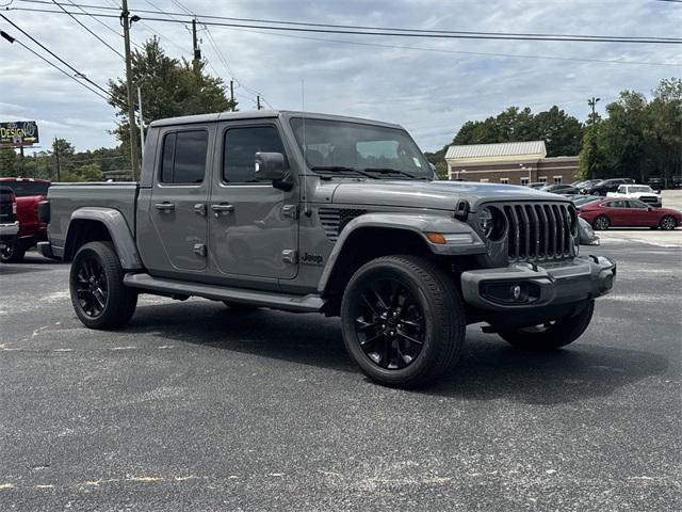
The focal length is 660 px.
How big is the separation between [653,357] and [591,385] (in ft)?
3.64

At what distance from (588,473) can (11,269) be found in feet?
39.7

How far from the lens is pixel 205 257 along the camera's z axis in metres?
5.65

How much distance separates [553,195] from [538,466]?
2.47m

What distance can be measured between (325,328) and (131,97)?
2379 centimetres

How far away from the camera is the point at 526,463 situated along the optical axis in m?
3.24

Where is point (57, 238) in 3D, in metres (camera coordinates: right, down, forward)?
(-3.07, -0.19, 7.11)

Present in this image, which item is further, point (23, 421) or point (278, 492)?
point (23, 421)

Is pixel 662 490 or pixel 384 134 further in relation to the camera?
pixel 384 134

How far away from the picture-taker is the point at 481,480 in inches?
120

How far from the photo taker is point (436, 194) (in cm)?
436

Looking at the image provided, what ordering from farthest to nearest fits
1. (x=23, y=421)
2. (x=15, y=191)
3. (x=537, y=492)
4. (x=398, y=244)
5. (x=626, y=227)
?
(x=626, y=227), (x=15, y=191), (x=398, y=244), (x=23, y=421), (x=537, y=492)

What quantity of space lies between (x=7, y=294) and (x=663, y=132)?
80865mm

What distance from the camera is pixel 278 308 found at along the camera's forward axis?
5074 millimetres

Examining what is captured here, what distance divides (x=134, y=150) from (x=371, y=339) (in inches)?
1001

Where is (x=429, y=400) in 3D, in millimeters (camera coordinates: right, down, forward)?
(571, 926, 4211)

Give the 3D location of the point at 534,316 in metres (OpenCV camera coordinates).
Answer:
(1.32, 0.41, 4.46)

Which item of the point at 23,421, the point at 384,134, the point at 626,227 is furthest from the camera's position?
the point at 626,227

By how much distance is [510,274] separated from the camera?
13.6ft

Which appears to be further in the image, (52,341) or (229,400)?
(52,341)

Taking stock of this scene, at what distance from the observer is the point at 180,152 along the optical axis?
6000mm

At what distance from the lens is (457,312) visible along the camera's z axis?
4207 millimetres

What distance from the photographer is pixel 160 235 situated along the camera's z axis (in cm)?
601
